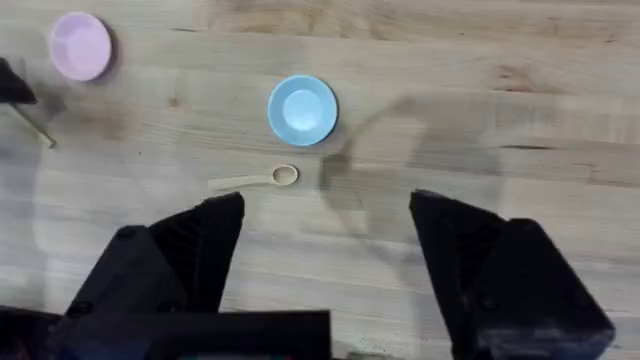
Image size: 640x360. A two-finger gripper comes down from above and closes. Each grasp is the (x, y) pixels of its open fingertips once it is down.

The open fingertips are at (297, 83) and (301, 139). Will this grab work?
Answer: No

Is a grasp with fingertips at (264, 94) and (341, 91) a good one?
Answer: Yes

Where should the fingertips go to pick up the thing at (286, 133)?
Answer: [[293, 149], [314, 72]]

